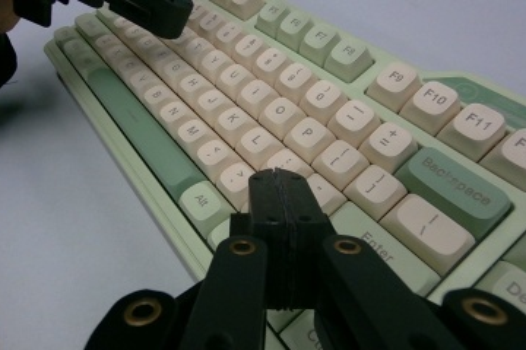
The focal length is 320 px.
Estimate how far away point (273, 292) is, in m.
0.07
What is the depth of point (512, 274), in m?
0.10
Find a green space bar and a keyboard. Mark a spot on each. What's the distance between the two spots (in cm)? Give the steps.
Green space bar: at (173, 166), depth ~ 15.1 cm
Keyboard: at (420, 149), depth ~ 13.3 cm
Offset in the image plane ~ 10.8 cm
Depth offset = 15.1 - 13.3 = 1.8 cm
Distance = sqrt(offset in the image plane**2 + depth offset**2) = sqrt(10.8**2 + 1.8**2) = 10.9 cm
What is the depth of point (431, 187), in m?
0.12
